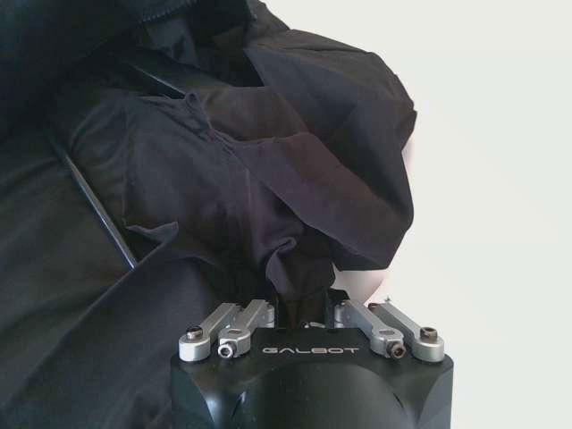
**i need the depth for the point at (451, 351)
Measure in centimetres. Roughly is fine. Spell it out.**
Twenty-three centimetres.

